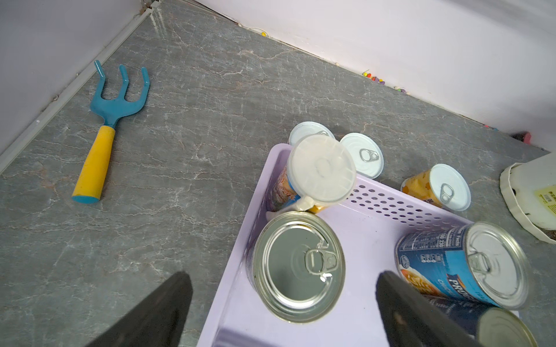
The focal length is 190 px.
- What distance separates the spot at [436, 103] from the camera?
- It's 20 inches away.
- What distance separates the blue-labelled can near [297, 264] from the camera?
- It's 6 inches away.
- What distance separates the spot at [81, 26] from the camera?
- It's 14 inches away.
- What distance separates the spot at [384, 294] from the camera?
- It's 3 inches away.
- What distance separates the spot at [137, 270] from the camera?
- It's 9 inches away.
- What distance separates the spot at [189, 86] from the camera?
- It's 14 inches away.
